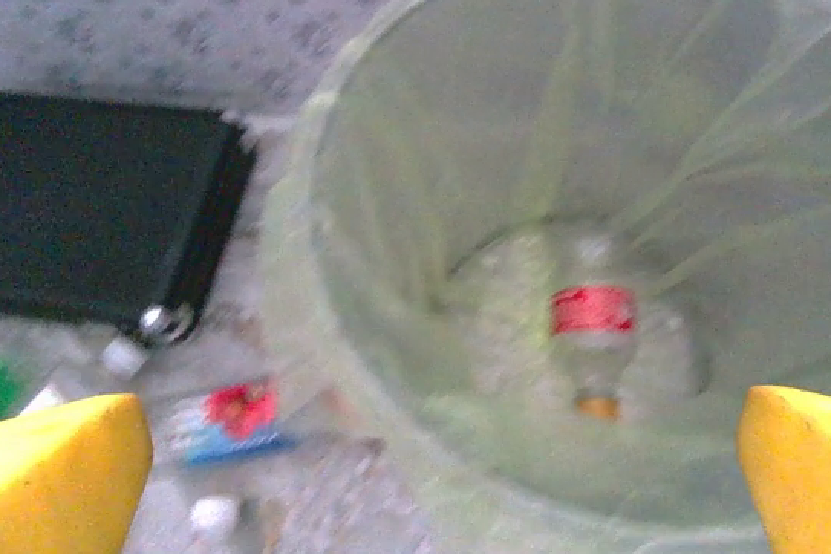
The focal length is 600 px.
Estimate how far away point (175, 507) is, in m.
0.447
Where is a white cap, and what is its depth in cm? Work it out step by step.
Pixel: (121, 357)
Opposite edges: (106, 346), (140, 369)
Size in pixels = sqrt((140 - 106)**2 + (369 - 346)**2) = 41 px
Physical size ~ 3.2 cm
Distance = focal length * physical size / size in pixels = 600 * 3.2 / 41 = 46.8 cm
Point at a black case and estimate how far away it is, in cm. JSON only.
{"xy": [91, 208], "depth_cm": 50.4}
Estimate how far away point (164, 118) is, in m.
0.542
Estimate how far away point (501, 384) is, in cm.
46.6
